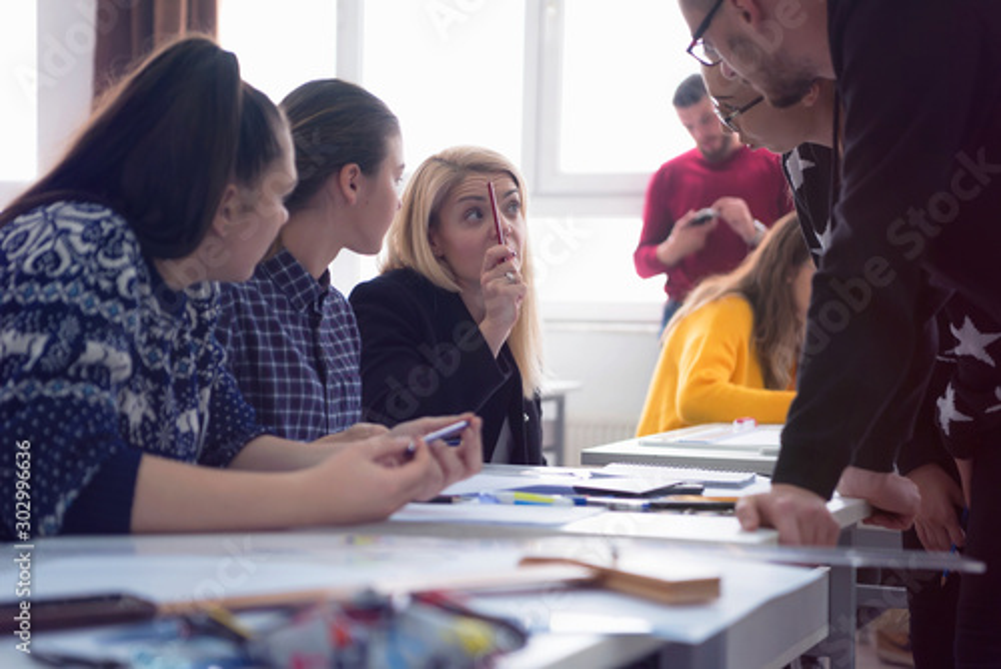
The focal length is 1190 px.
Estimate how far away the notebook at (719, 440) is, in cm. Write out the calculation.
Edges: (639, 438), (779, 448)
Real span ≈ 25.1 cm
Span in pixels = sqrt((779 - 639)^2 + (448 - 438)^2) = 140 px
Distance from the camera = focal length * real span / span in pixels = 1190 * 25.1 / 140 = 213.3 cm
